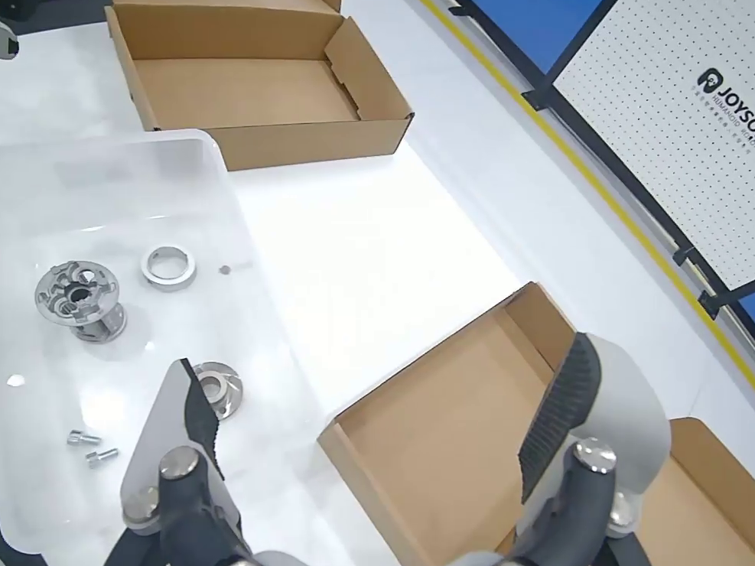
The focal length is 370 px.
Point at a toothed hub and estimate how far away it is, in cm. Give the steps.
Position in the image: (79, 297)
Edges: (44, 274), (125, 320)
Apparent size = √((125 - 44)² + (320 - 274)²) = 93 px
Real size ≈ 6.9 cm
Depth = focal length · real size / apparent size = 370 · 6.9 / 93 = 27.5 cm
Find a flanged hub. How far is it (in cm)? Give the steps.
Position in the image: (220, 384)
Edges: (211, 361), (234, 411)
Apparent size = √((234 - 211)² + (411 - 361)²) = 55 px
Real size ≈ 5.0 cm
Depth = focal length · real size / apparent size = 370 · 5.0 / 55 = 33.6 cm
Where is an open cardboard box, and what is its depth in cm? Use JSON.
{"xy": [252, 86], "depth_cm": 49.1}
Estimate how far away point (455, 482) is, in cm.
37.2
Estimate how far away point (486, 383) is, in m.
0.43
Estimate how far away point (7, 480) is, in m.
0.21
